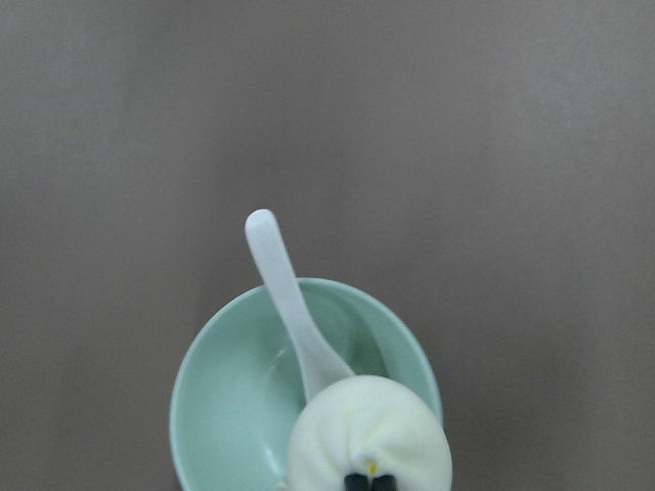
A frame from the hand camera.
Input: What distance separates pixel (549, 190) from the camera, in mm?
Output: 287
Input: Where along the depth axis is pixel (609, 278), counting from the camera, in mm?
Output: 267
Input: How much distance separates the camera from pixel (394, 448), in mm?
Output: 158
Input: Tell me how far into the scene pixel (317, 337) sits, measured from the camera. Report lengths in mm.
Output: 255
